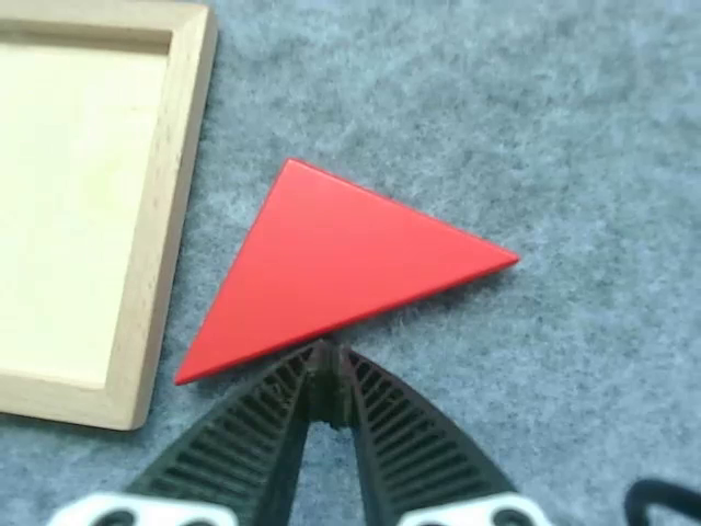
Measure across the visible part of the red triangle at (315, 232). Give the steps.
Real size ≈ 4.7 cm
Edges: (289, 159), (349, 325)
Size in pixels = √((349 - 289)² + (325 - 159)²) = 177 px
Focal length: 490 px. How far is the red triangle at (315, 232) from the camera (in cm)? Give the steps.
Distance from the camera = focal length × real size / size in pixels = 490 × 4.7 / 177 = 13.0 cm
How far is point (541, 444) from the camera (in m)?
0.127
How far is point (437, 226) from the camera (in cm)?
12.7
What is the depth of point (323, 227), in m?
0.130
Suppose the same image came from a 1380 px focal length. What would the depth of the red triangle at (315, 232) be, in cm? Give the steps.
Distance from the camera = focal length × real size / size in pixels = 1380 × 4.7 / 177 = 36.6 cm
